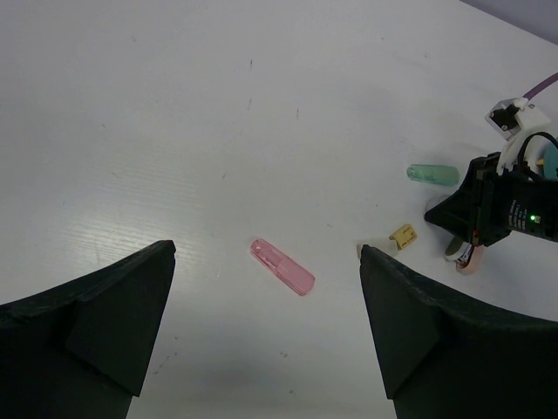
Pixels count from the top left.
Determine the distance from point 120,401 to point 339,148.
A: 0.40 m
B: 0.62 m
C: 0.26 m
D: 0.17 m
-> A: 0.40 m
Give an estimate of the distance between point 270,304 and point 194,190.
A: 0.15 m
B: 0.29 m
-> A: 0.15 m
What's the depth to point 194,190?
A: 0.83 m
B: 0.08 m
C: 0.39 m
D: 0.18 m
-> C: 0.39 m
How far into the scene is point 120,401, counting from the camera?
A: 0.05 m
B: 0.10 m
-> B: 0.10 m
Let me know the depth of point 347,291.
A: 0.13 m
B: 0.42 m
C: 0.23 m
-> B: 0.42 m
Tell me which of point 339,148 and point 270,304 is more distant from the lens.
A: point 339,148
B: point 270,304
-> A: point 339,148
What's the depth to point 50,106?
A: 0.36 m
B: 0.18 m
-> A: 0.36 m
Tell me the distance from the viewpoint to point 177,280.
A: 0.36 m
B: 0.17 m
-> A: 0.36 m
